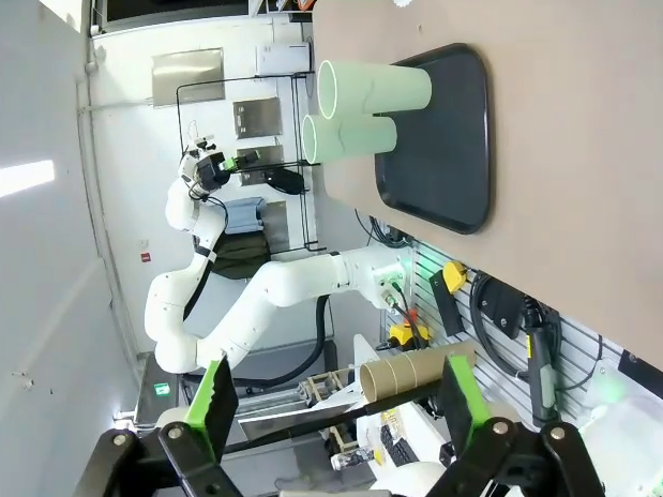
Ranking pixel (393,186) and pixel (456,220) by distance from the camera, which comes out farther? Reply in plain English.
Between pixel (393,186) and pixel (456,220), the one lying at greater depth is pixel (393,186).
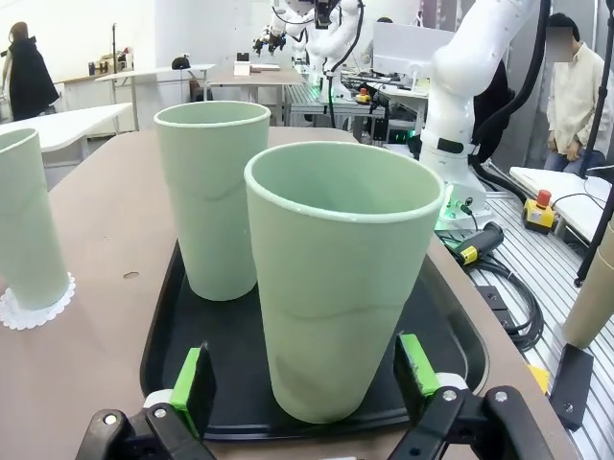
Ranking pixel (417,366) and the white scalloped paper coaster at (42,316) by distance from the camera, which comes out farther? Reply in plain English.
Between pixel (417,366) and the white scalloped paper coaster at (42,316), the one lying at greater depth is the white scalloped paper coaster at (42,316).
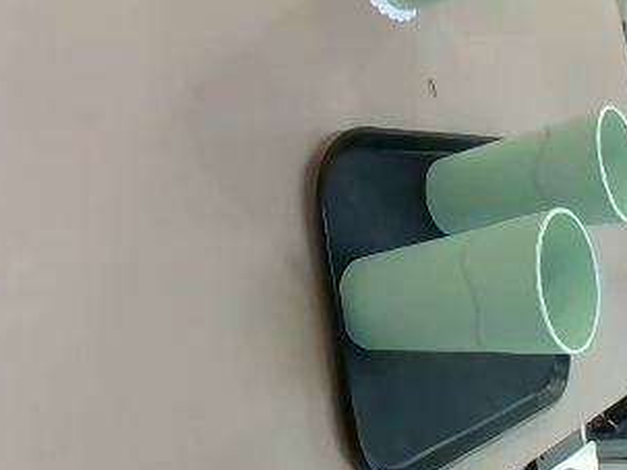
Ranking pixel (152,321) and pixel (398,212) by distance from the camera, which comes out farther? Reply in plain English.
Between pixel (152,321) and pixel (398,212), the one lying at greater depth is pixel (398,212).
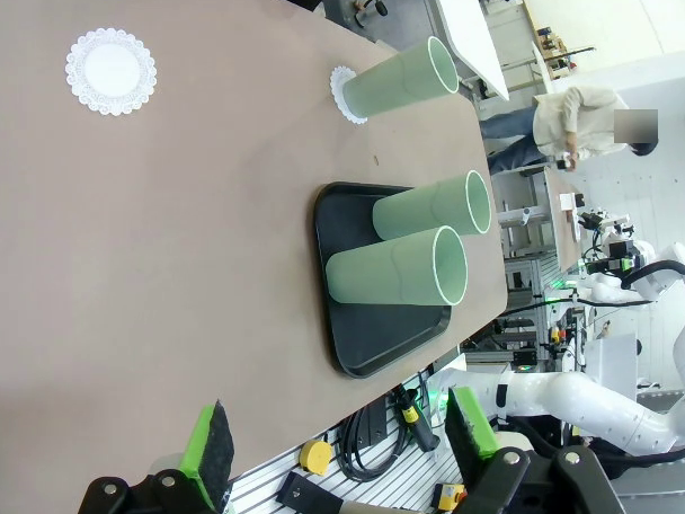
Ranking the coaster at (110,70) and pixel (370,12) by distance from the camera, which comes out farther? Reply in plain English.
Between the coaster at (110,70) and pixel (370,12), the one lying at greater depth is pixel (370,12).
